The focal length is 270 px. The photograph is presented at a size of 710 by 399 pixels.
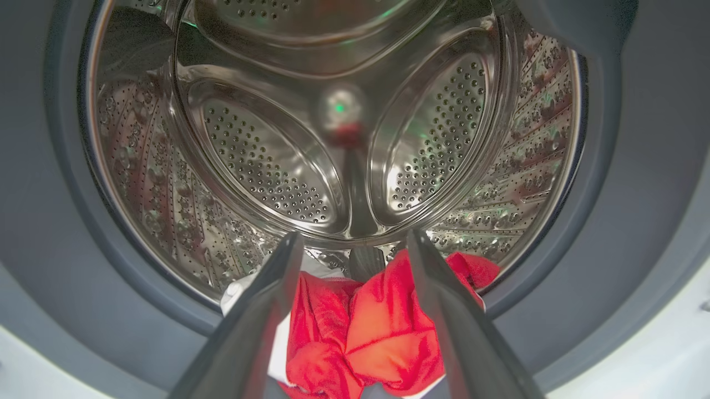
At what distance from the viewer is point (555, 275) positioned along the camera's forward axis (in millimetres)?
153

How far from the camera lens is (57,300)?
0.138m

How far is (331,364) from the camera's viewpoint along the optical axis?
0.190 metres

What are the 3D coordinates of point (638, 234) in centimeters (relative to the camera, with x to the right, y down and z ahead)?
(12.2, 0.9, 11.1)

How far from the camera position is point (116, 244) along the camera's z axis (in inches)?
7.54

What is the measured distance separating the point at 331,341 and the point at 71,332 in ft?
0.503

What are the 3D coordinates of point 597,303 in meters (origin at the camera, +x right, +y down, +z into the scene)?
(0.123, 0.046, 0.132)

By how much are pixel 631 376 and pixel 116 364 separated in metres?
0.328

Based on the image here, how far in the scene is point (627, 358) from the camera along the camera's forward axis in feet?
0.529

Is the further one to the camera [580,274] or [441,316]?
[580,274]

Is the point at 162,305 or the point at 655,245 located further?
the point at 162,305

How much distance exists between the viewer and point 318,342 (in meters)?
0.199

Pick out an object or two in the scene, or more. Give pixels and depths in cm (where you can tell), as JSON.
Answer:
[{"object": "red clothes", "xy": [377, 333]}, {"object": "grey gasket", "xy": [55, 221], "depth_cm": 14.5}]

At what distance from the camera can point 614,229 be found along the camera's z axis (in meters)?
0.121

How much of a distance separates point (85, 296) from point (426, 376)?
22.1 centimetres

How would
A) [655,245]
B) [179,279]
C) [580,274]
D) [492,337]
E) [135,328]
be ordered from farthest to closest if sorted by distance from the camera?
[179,279]
[135,328]
[580,274]
[655,245]
[492,337]

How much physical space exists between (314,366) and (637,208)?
0.664 feet

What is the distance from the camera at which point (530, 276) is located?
0.171 m
